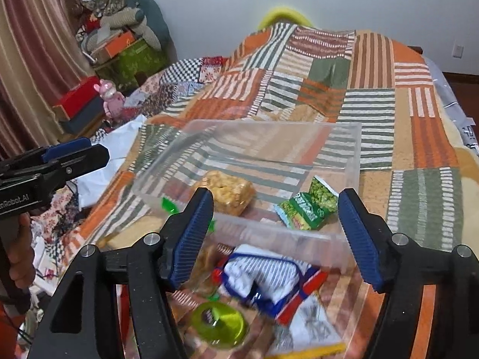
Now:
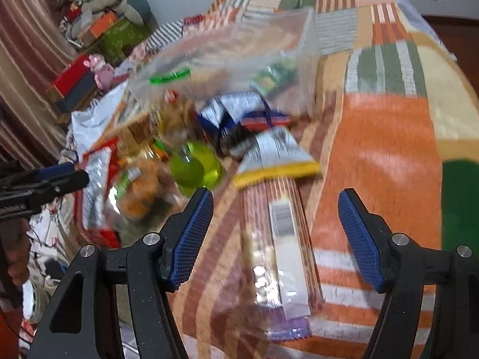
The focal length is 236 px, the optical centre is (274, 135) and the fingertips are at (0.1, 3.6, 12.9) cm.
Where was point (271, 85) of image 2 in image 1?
[303, 226]
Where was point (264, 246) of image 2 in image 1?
out of view
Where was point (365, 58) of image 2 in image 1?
[408, 192]
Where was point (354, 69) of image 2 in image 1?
[396, 209]
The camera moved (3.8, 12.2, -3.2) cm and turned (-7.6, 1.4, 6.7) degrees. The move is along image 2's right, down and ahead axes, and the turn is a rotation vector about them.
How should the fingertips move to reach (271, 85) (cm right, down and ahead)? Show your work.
In image 1: (303, 226)
Lens distortion: too large to triangulate
Depth by eye ~ 23.4 cm
Right of the camera = (x - centre x) * depth / focal length = (271 - 274) * 23.4 / 236 = -0.3 cm
Down from the camera = (y - centre y) * depth / focal length = (85 - 135) * 23.4 / 236 = -5.0 cm
Offset = (right, down, depth) - fingertips = (-0.3, -5.0, 23.4) - (0.1, 3.6, 12.9) = (-0.4, -8.6, 10.5) cm
Between the fingers? no
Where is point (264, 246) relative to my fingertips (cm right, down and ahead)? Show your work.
In image 1: out of view, so can't triangulate
Depth by eye ~ 13.2 cm
Right of the camera ~ -0.6 cm
Down from the camera ~ 6.8 cm
Offset = (right, down, depth) - fingertips = (-0.6, 6.8, 13.2) - (0.1, 3.6, 12.9) = (-0.7, 3.2, 0.3) cm
Between the fingers? no
